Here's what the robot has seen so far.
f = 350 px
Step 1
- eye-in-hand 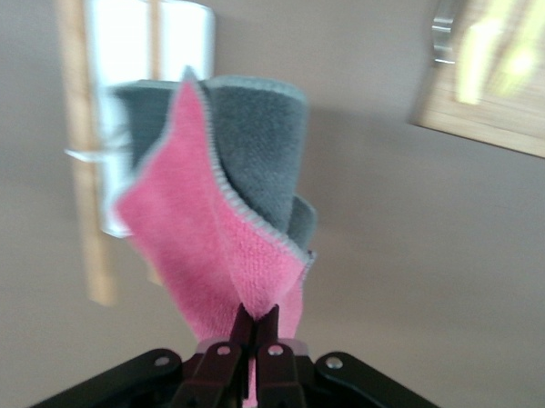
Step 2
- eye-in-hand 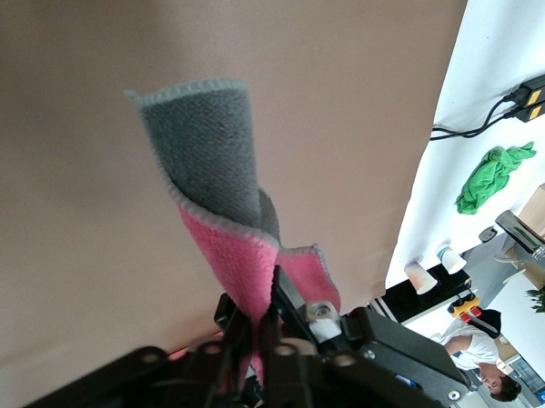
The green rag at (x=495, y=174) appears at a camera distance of 88 centimetres.
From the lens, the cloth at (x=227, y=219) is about 13 centimetres away.
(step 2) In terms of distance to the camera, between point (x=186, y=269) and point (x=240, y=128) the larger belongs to point (x=186, y=269).
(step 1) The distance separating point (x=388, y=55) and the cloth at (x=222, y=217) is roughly 30 centimetres.
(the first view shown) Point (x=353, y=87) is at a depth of 36 centimetres.
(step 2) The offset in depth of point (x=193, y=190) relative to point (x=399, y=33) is -36 centimetres.
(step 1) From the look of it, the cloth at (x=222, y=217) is 14 centimetres from the camera.
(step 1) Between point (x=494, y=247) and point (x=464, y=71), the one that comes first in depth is point (x=464, y=71).
